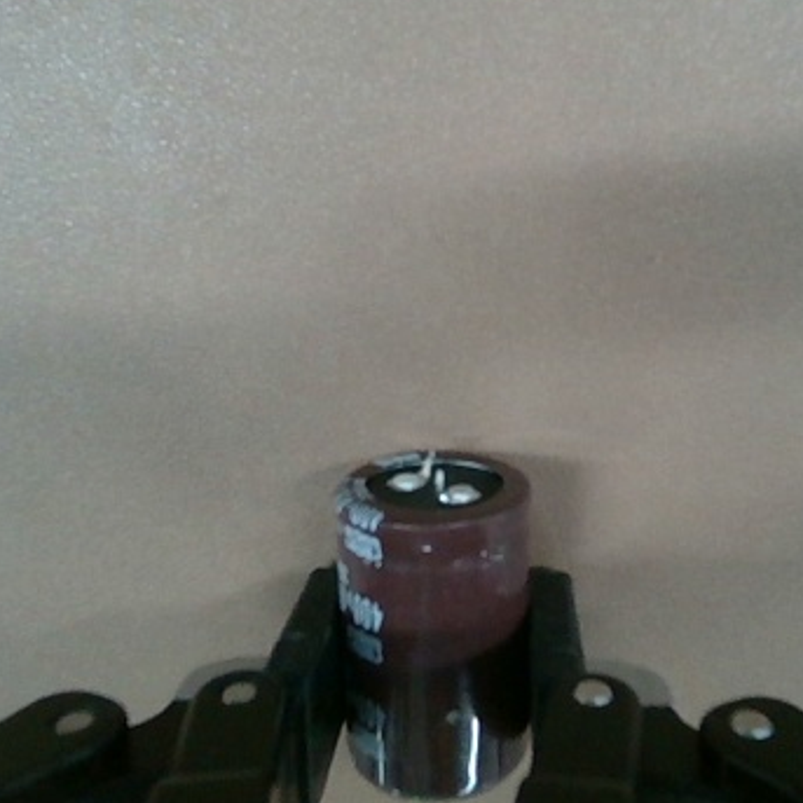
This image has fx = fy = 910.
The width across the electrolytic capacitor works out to 2.7 cm.
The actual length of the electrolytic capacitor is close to 5.2 cm.
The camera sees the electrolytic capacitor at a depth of 12.7 cm.
